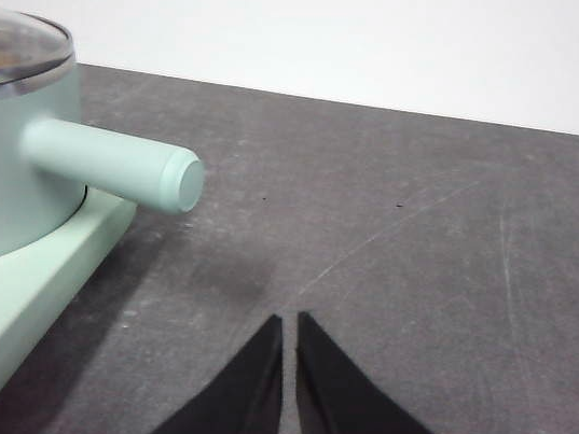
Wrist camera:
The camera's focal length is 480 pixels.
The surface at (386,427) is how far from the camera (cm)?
7.3 centimeters
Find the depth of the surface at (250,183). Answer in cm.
46.5 centimeters
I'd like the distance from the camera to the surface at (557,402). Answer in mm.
280 millimeters
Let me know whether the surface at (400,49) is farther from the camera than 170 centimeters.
no
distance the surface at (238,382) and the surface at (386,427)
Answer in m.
0.027 meters
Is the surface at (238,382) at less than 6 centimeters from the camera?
no
